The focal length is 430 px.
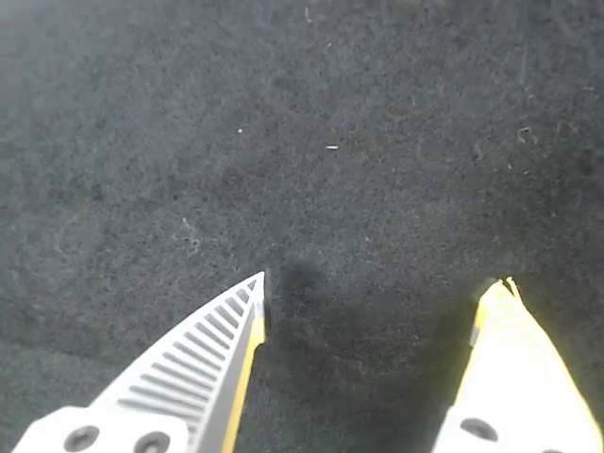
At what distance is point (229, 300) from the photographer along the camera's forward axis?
11.2cm

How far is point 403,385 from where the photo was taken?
5.29 inches

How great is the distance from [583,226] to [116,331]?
14.5 centimetres

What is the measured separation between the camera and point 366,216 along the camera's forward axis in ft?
0.422

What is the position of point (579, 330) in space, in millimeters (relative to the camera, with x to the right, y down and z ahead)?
(88, 34, 131)

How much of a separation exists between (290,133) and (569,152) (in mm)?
81

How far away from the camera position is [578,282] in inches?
5.10

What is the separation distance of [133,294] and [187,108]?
2.33 inches

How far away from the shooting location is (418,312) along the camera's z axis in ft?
0.431

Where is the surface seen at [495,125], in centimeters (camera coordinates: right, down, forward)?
(5.9, -2.8, 12.5)

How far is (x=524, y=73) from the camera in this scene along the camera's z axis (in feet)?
0.403

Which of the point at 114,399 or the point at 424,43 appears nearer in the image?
the point at 114,399

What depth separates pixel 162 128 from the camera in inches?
5.01

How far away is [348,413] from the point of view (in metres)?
0.136

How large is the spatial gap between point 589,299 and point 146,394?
5.02 inches

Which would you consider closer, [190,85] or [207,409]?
[207,409]

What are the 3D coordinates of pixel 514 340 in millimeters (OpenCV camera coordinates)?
(53, 28, 102)

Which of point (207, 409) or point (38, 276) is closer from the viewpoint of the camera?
point (207, 409)

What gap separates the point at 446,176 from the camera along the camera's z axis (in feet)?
0.416

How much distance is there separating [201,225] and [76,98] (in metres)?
0.052

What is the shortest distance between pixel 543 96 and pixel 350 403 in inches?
4.25
